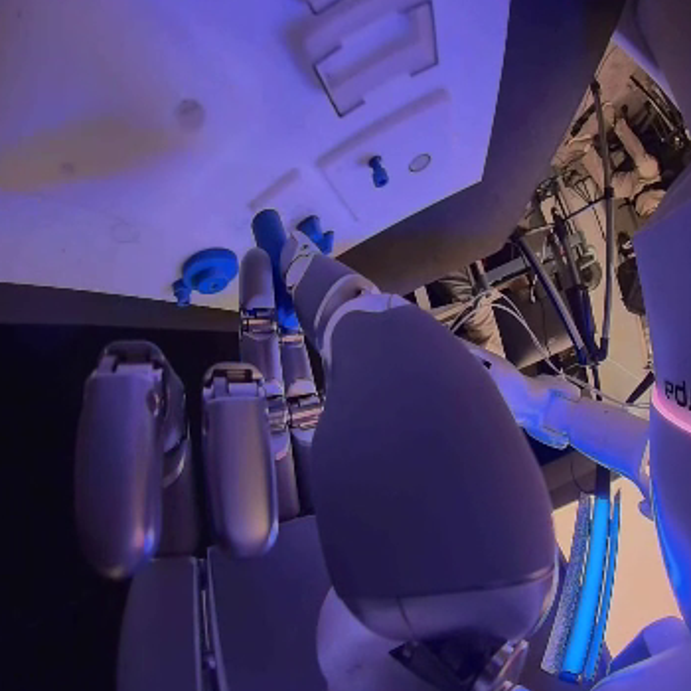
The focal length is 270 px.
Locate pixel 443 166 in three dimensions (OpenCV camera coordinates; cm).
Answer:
(10.3, -15.2, 24.7)

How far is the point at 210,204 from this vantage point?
188mm

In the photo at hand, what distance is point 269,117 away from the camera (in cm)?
14.4

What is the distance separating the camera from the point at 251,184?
190mm

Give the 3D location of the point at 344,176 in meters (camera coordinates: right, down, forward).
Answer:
(-0.001, -0.119, 0.216)

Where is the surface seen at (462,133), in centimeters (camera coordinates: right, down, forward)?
(11.1, -16.2, 20.8)

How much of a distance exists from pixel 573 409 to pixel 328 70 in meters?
0.553

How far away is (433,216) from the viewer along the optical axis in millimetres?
352

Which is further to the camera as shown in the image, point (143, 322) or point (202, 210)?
point (143, 322)

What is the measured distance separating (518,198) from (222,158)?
1.480 feet

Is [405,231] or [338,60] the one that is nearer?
[338,60]

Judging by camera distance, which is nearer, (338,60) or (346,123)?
(338,60)

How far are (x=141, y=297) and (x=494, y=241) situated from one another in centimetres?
67.7

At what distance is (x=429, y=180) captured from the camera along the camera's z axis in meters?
0.262

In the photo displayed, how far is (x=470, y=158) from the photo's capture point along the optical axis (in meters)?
0.250

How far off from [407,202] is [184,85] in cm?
25.0

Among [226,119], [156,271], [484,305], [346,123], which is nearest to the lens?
[226,119]

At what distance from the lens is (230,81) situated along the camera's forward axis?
4.39 inches

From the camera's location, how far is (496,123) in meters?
0.205

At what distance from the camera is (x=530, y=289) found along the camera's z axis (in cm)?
127.4

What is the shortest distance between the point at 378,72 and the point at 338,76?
0.024 metres

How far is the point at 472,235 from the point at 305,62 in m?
0.452

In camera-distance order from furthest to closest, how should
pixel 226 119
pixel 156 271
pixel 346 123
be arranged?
pixel 156 271
pixel 346 123
pixel 226 119
